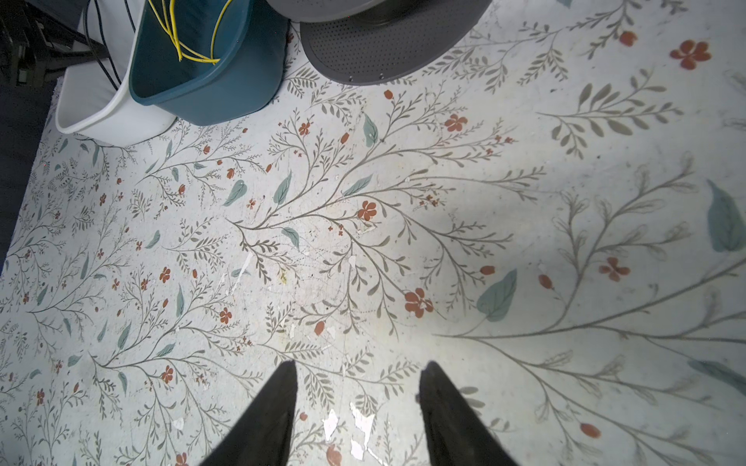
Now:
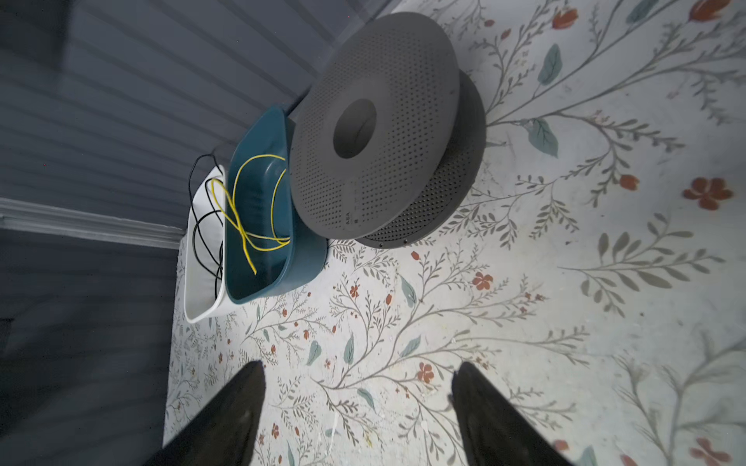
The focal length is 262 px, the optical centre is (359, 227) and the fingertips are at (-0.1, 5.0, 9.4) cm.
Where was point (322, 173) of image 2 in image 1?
out of view
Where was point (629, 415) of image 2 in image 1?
[558, 242]
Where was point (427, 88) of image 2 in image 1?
out of view
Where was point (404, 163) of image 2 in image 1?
out of view
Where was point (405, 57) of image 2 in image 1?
out of view
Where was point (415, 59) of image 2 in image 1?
out of view
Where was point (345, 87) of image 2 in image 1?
out of view
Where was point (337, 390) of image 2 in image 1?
[257, 230]
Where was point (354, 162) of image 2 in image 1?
out of view
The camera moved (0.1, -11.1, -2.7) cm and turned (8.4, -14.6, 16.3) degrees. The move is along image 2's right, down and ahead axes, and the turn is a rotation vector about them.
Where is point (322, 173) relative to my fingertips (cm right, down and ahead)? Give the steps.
In image 1: out of view, so can't triangulate
Depth by eye ≈ 26.8 cm
Right of the camera ≈ -3.8 cm
Down from the camera ≈ -5.2 cm
Offset = (right, down, depth) - fingertips = (-3.8, -5.2, 26.8) - (-0.1, 5.0, 9.4) = (-3.7, -10.2, 17.4) cm
Is that point where the fingertips would close? no
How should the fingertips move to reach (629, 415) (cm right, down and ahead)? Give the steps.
In image 1: (558, 242)
Lens distortion: small
Corrected for the turn = (558, 242) rotated by (-8.4, 14.6, -16.3) degrees = (693, 206)
Shift in y = 206 - 415 = -209 px
Pixels from centre = 206 - 227 = -21 px
Depth = (focal length × move down - pixels from centre × move ahead) / shift = (262 × (-11.1) - (-21) × (-2.7)) / (-209) = (-2908.2 - 56.7) / (-209) = -2964.9 / (-209) = 14.2 cm
Right of the camera ≈ 14.7 cm
Down from the camera ≈ 9.6 cm
Offset = (right, down, depth) - fingertips = (14.7, 9.6, 14.2) - (-0.1, 5.0, 9.4) = (14.8, 4.6, 4.8) cm
Is that point where the fingertips would close? no
